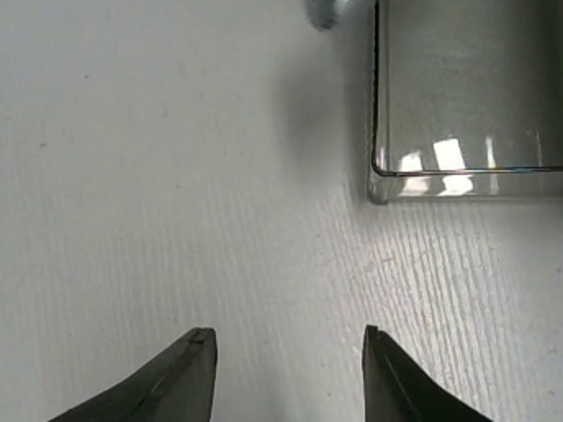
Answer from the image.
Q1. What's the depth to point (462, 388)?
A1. Point (462, 388) has a depth from the camera of 0.282 meters.

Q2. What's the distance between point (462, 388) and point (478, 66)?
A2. As the crow flies, point (462, 388) to point (478, 66) is 0.158 meters.

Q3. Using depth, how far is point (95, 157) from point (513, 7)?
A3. Measured in 3D, the distance from point (95, 157) to point (513, 7) is 0.222 meters.

